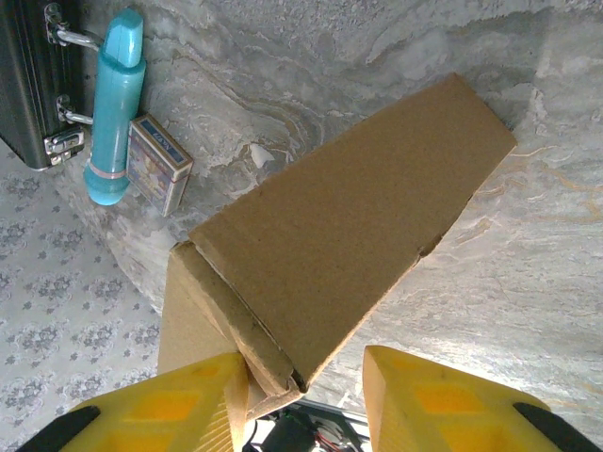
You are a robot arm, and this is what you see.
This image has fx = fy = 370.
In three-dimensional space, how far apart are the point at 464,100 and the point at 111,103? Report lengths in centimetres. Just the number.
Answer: 26.2
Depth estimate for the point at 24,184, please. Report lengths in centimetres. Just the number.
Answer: 64.5
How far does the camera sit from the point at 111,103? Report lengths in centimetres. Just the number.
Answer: 28.8
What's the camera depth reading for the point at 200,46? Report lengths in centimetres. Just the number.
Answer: 23.7
